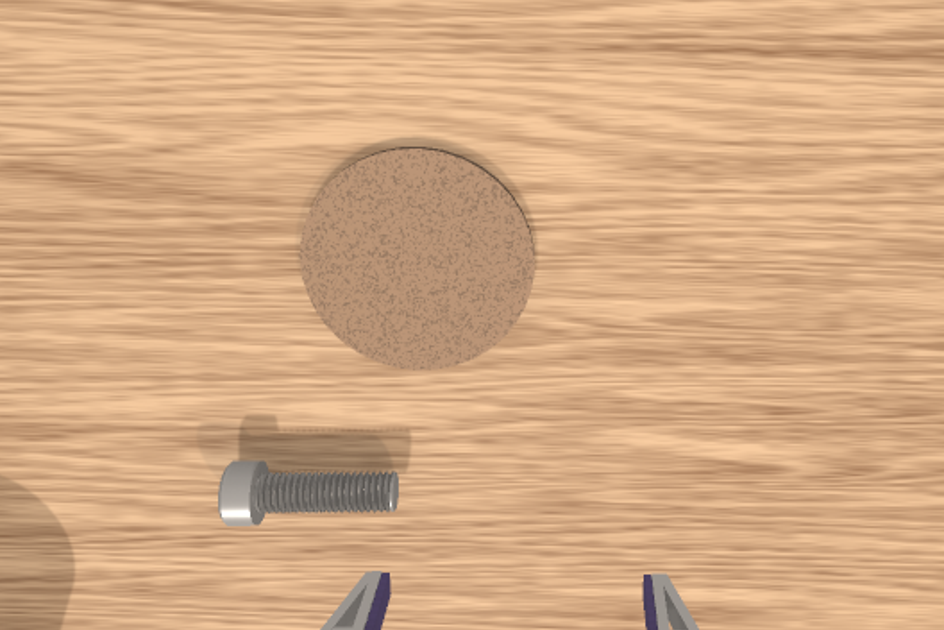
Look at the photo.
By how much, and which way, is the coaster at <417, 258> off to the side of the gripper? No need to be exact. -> To line the gripper up with the coaster at <417, 258>, it needs to move 5 cm left.
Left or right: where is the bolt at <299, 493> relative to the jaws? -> Measured against the claw, the bolt at <299, 493> lies left.
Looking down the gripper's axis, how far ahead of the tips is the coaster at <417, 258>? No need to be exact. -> Along the gripper's pointing direction, the coaster at <417, 258> lies ahead of the fingertips by 18 cm.
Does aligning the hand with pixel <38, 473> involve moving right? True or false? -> False
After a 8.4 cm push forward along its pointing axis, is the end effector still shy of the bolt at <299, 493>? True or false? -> True
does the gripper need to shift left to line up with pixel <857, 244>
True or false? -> False
